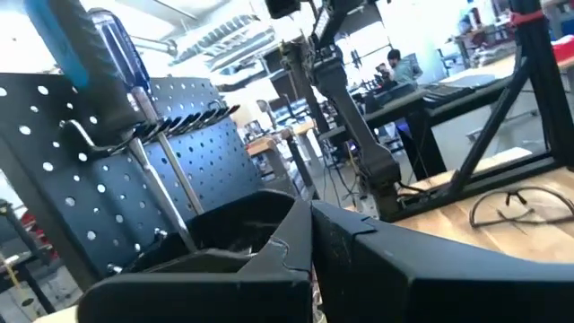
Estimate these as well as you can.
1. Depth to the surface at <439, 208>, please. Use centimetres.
Maybe 65.2 cm.
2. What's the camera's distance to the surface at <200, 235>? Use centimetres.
26.4 cm, roughly.
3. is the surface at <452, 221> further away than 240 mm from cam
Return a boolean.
True
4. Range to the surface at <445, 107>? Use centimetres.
Roughly 109.4 cm.
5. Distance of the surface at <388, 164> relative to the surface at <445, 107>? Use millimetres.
They're about 608 mm apart.
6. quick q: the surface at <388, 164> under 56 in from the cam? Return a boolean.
True
